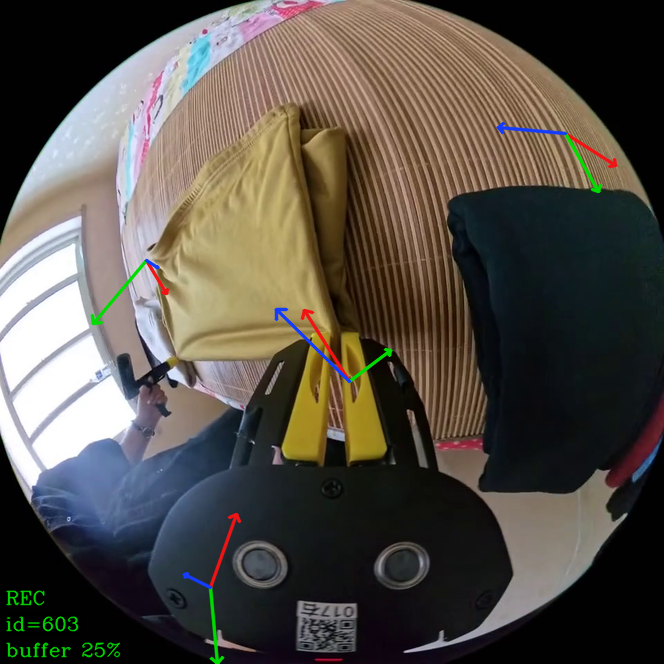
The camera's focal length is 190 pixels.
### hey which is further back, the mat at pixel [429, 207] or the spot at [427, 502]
Of the pair the mat at pixel [429, 207] and the spot at [427, 502], the one farther out is the mat at pixel [429, 207].

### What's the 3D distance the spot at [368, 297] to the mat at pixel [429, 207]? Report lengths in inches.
Taking depth into account, the spot at [368, 297] and the mat at pixel [429, 207] are 3.4 inches apart.

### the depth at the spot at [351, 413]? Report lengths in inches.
From the lens, the spot at [351, 413] is about 2.9 inches away.

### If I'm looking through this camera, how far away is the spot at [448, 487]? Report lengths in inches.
Relative to the camera, the spot at [448, 487] sits at a depth of 1.7 inches.

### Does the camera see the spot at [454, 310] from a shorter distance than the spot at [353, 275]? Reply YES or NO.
YES

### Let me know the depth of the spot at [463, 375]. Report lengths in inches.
The distance from the camera to the spot at [463, 375] is 5.8 inches.

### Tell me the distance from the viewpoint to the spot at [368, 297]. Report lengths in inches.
In camera coordinates, the spot at [368, 297] has a depth of 6.4 inches.

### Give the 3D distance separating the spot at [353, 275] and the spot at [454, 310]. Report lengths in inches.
Between the spot at [353, 275] and the spot at [454, 310], the distance is 3.4 inches.

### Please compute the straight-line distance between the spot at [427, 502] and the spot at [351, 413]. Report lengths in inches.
The estimated distance from the spot at [351, 413] to the spot at [427, 502] is 1.6 inches.

